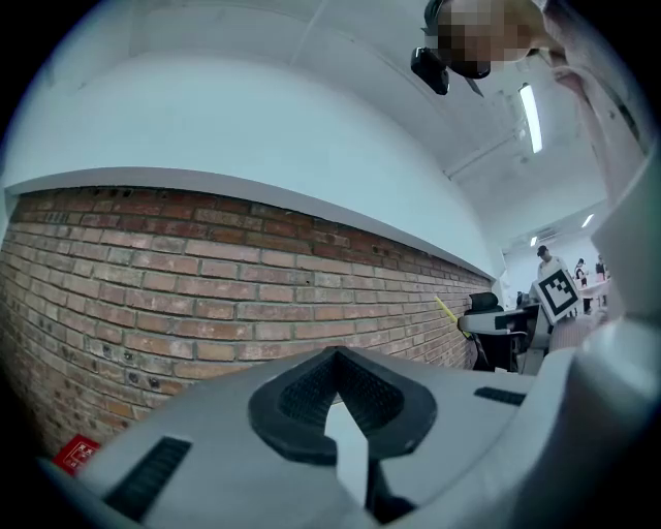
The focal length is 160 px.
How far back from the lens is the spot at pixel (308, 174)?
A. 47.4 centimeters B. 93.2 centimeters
A
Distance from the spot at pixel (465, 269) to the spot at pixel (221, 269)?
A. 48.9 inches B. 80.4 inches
B
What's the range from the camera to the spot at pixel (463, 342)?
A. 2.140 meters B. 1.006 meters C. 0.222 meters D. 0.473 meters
B
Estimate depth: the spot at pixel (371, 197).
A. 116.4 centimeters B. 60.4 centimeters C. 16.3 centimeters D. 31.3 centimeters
B
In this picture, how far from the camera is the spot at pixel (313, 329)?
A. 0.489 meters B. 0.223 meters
A
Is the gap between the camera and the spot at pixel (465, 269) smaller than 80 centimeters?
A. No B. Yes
A
